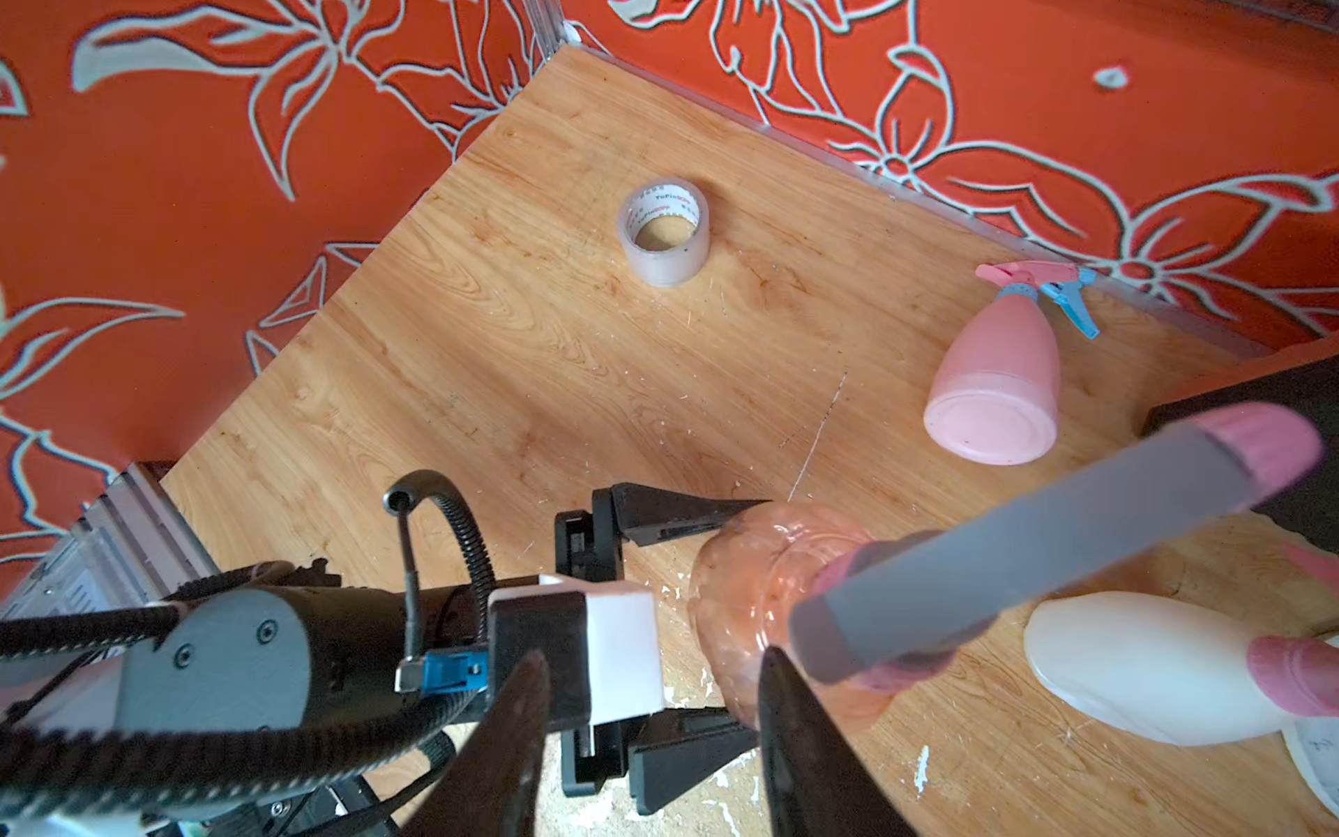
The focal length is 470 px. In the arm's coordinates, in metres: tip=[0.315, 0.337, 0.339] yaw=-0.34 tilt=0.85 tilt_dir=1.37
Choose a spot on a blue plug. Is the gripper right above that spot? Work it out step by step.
Blue plug: pixel (450, 671)
Going straight down, the gripper lands at: (718, 625)
Error right in the picture ≈ -0.064 m
Error up in the picture ≈ -0.005 m
Picture right, in the arm's axes = (cos(yaw), sin(yaw)) = (cos(-0.34), sin(-0.34)) = (0.943, -0.333)
Picture up, in the arm's axes = (-sin(yaw), cos(yaw)) = (0.333, 0.943)
Move = error right * picture right + error up * picture up = -0.064 * (0.943, -0.333) + (-0.005) * (0.333, 0.943) = (-0.062, 0.017) m
New position = tip + move = (0.315, 0.337) + (-0.062, 0.017) = (0.253, 0.354) m
Distance to move = sqrt((-0.062)^2 + 0.017^2) = 0.064 m
Lined up (within 0.02 m)? 0.064 >= 0.02, so no
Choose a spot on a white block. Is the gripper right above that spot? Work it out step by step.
White block: pixel (622, 651)
Going straight down, the gripper lands at: (718, 625)
Error right in the picture ≈ -0.016 m
Error up in the picture ≈ 0.001 m
Picture right, in the arm's axes = (cos(yaw), sin(yaw)) = (cos(-0.34), sin(-0.34)) = (0.943, -0.333)
Picture up, in the arm's axes = (-sin(yaw), cos(yaw)) = (0.333, 0.943)
Move = error right * picture right + error up * picture up = -0.016 * (0.943, -0.333) + 0.001 * (0.333, 0.943) = (-0.015, 0.006) m
New position = tip + move = (0.315, 0.337) + (-0.015, 0.006) = (0.300, 0.343) m
Distance to move = sqrt((-0.015)^2 + 0.006^2) = 0.016 m
Lined up (within 0.02 m)? 0.016 < 0.02, so yes
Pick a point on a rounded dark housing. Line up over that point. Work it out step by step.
Rounded dark housing: pixel (240, 651)
Going straight down, the gripper lands at: (718, 625)
Error right in the picture ≈ -0.137 m
Error up in the picture ≈ -0.002 m
Picture right, in the arm's axes = (cos(yaw), sin(yaw)) = (cos(-0.34), sin(-0.34)) = (0.943, -0.333)
Picture up, in the arm's axes = (-sin(yaw), cos(yaw)) = (0.333, 0.943)
Move = error right * picture right + error up * picture up = -0.137 * (0.943, -0.333) + (-0.002) * (0.333, 0.943) = (-0.130, 0.044) m
New position = tip + move = (0.315, 0.337) + (-0.130, 0.044) = (0.185, 0.381) m
Distance to move = sqrt((-0.130)^2 + 0.044^2) = 0.137 m
Lined up to begin with (within 0.02 m)? 0.137 >= 0.02, so no
